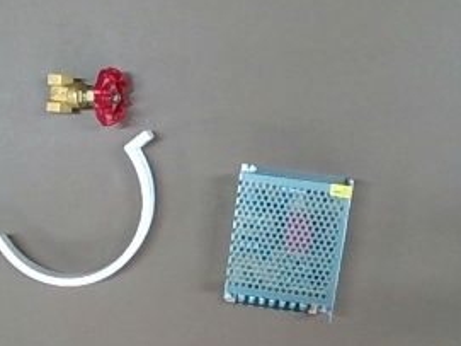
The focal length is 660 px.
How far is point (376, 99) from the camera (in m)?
0.597
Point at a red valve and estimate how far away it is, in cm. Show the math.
Pixel: (113, 87)
Endpoints: (111, 69), (111, 125)
Apparent span = 125 − 69 = 56 px
Real span ≈ 4.9 cm
Distance from the camera = focal length × real span ÷ apparent span = 660 × 4.9 ÷ 56 = 57.8 cm
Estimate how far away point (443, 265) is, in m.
0.613
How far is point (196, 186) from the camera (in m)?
0.622
